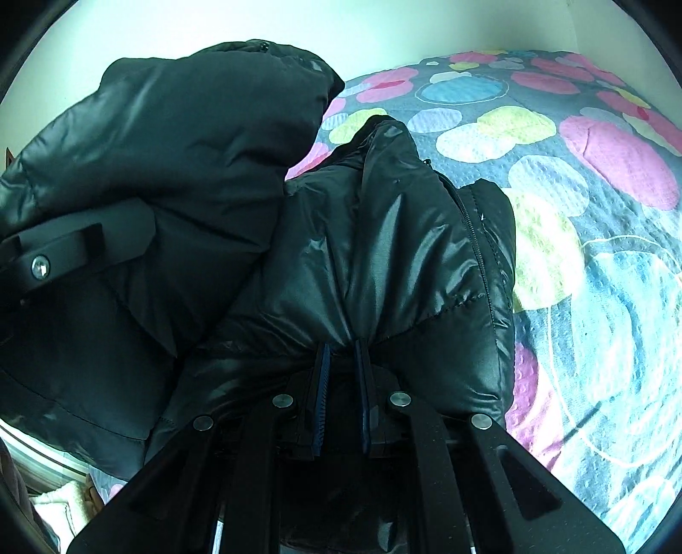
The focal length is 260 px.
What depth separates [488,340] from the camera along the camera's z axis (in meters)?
0.079

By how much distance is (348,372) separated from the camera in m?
0.100

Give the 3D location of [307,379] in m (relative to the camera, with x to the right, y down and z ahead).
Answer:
(-0.013, 0.032, 0.085)

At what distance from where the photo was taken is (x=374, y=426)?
0.063 m

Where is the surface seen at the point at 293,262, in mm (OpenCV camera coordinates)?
(-22, -10, 110)

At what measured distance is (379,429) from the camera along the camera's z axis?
0.206ft

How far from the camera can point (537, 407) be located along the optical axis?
0.087 meters

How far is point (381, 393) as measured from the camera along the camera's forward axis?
3.06 inches

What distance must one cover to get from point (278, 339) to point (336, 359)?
2.6 cm

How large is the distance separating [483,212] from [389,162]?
2.22 inches

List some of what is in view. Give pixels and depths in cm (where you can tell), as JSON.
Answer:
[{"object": "jacket", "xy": [384, 239], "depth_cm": 10.8}, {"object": "spotted cover", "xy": [576, 171]}]

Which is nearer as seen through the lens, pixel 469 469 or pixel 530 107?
pixel 469 469

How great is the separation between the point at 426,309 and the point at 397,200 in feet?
0.165

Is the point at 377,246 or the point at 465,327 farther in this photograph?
the point at 377,246

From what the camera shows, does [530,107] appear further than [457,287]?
Yes

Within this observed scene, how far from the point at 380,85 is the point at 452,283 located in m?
0.545

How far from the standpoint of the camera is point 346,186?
129 mm

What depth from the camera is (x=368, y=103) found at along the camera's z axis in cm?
38.6
